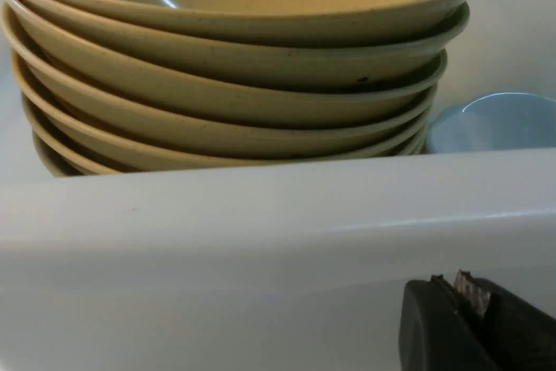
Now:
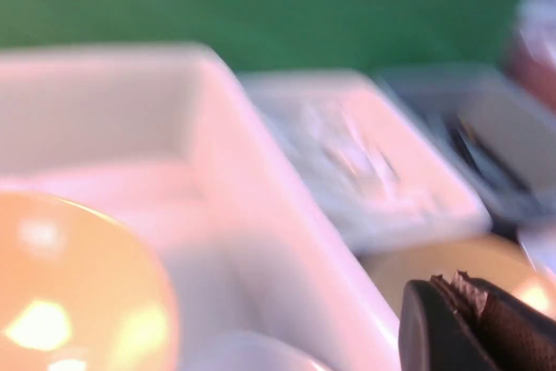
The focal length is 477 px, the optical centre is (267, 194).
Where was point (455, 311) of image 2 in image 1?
on the gripper
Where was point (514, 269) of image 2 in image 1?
out of view
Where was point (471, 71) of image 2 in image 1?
out of view
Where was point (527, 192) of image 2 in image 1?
out of view
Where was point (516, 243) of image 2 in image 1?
out of view
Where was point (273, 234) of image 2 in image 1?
[552, 39]
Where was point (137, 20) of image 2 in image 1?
out of view
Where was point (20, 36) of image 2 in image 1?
out of view
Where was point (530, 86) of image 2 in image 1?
out of view
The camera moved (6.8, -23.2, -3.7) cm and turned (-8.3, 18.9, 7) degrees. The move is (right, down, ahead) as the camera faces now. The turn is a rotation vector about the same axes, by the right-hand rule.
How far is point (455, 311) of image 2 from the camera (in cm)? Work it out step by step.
Match in image 1: it moves with the camera, so can't triangulate
Estimated depth ≈ 9.8 cm
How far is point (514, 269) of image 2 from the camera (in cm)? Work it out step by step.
Match in image 1: out of view, so can't triangulate
Estimated depth ≈ 48.9 cm
